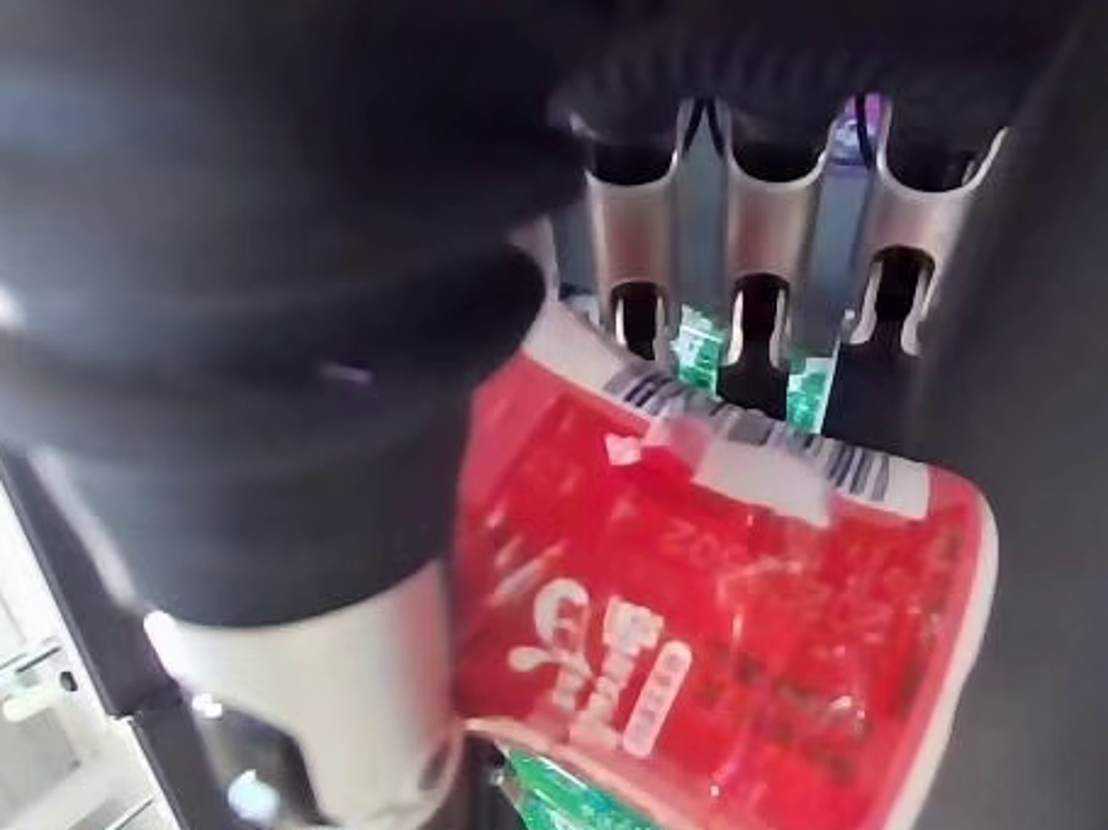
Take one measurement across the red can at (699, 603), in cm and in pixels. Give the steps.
Real size: about 4.9 cm
Endpoints: (619, 793), (775, 426)
Size in the image = sqrt((775 - 619)^2 + (793 - 426)^2) = 399 px
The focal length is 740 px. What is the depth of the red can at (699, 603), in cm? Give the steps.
Distance from the camera = focal length * real size / size in the image = 740 * 4.9 / 399 = 9.1 cm
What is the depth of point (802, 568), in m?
0.088
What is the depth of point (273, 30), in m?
0.042
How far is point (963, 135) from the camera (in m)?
0.093
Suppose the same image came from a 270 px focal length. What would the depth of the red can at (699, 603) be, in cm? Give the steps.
Distance from the camera = focal length * real size / size in the image = 270 * 4.9 / 399 = 3.3 cm
